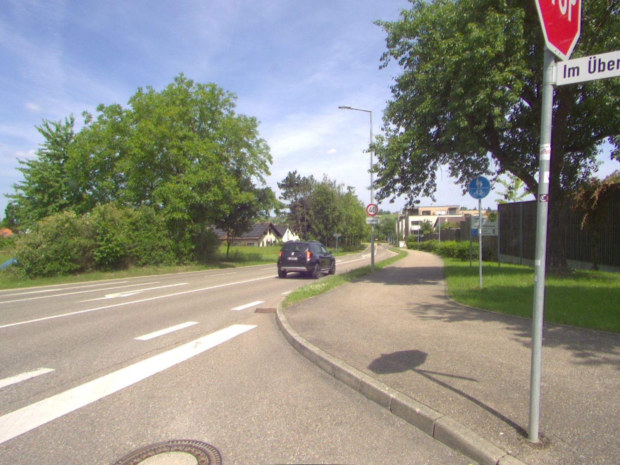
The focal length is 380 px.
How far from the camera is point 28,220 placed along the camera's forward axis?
75.5 feet

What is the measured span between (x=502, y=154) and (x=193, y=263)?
17.5 m

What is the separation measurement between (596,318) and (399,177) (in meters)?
8.65

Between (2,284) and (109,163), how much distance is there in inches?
466

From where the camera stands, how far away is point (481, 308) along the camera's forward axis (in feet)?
23.0

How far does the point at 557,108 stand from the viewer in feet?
8.47

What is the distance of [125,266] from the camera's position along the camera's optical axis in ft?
61.6

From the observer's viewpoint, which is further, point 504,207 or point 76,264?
point 504,207

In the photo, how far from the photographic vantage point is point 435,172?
44.8 feet

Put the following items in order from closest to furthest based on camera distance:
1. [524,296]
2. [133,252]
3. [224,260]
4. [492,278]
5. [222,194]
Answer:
1. [524,296]
2. [492,278]
3. [133,252]
4. [222,194]
5. [224,260]

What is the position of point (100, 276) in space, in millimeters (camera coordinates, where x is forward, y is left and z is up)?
(16026, 8859, -1772)

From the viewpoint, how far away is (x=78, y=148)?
2115cm

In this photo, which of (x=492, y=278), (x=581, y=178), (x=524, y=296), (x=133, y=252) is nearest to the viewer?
(x=524, y=296)

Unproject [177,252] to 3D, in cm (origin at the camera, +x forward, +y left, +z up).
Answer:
(2213, 774, -115)

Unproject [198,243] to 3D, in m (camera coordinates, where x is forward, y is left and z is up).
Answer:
(23.75, 7.00, -0.64)

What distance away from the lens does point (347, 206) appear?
247 feet

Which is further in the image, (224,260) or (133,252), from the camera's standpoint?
(224,260)

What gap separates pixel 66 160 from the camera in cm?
2504

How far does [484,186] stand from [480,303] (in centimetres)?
398

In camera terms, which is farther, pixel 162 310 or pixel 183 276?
pixel 183 276

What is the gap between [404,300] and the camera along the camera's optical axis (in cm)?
880

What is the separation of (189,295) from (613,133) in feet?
43.1

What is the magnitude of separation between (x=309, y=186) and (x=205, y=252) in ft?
163
